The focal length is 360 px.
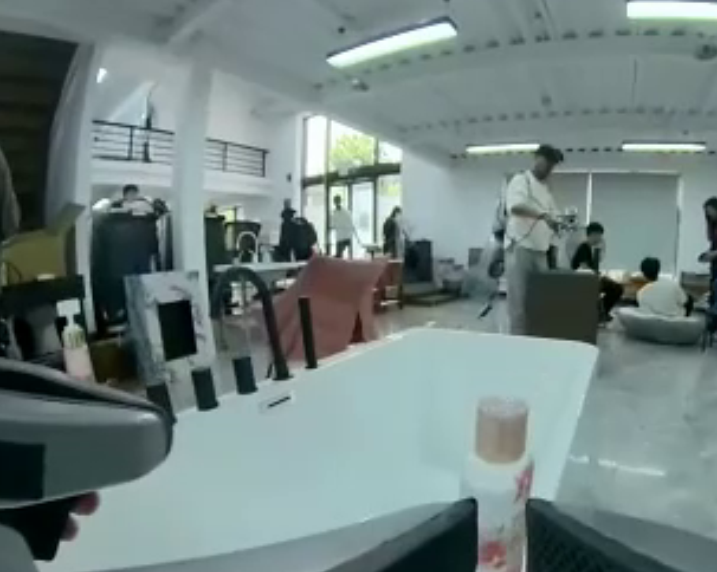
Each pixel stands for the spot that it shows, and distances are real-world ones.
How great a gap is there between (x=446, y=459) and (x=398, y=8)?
330.8 cm

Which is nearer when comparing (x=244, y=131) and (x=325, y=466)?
(x=325, y=466)

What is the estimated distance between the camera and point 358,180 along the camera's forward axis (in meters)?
5.527

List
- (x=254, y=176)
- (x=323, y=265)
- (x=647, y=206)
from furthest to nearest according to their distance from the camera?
1. (x=254, y=176)
2. (x=647, y=206)
3. (x=323, y=265)

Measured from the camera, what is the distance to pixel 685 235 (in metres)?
3.389

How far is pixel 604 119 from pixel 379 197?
3.347 m

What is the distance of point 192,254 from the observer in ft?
11.231

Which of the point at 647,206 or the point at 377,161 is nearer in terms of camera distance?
the point at 647,206

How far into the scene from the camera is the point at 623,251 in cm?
391.4

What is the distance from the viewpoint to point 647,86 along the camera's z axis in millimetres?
2872

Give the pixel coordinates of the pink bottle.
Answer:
[500,504]

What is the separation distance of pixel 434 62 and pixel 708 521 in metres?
4.208

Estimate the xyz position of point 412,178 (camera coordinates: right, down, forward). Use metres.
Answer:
(0.744, -1.616, 5.355)

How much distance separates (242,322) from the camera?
393.5 centimetres

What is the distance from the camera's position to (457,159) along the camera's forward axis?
505.6cm

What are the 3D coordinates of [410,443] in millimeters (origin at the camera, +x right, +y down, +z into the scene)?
(156, 549, 1189)

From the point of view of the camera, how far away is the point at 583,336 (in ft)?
6.473

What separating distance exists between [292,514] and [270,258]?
3.854 m
